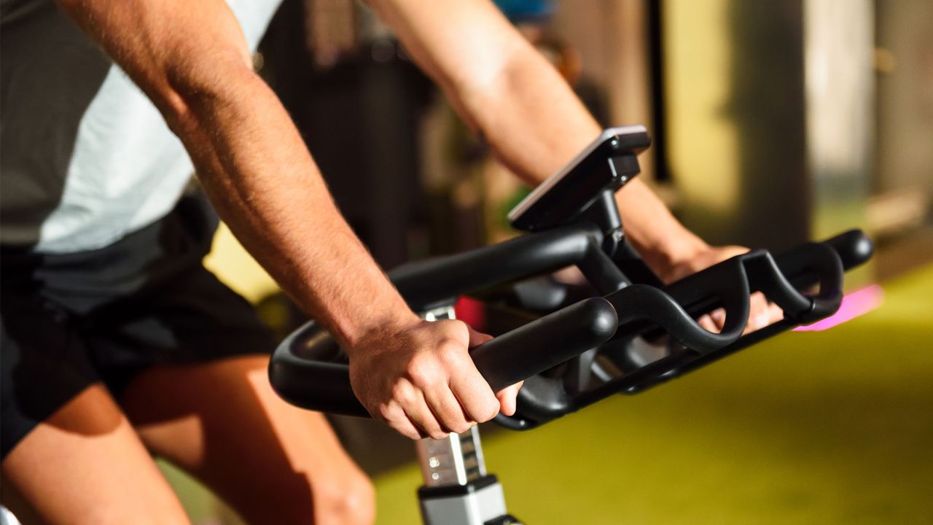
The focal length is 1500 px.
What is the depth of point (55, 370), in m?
1.733
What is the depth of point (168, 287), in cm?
197.4
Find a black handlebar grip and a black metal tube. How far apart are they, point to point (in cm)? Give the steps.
Black handlebar grip: pixel (487, 356), depth ≈ 119.2 cm
Black metal tube: pixel (493, 265), depth ≈ 136.9 cm
Offset across the image ≈ 7.2 cm
Depth offset = 136.9 - 119.2 = 17.7 cm
Straight-line distance = sqrt(offset across the image^2 + depth offset^2) = sqrt(7.2^2 + 17.7^2) = 19.1 cm
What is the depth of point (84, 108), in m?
1.795
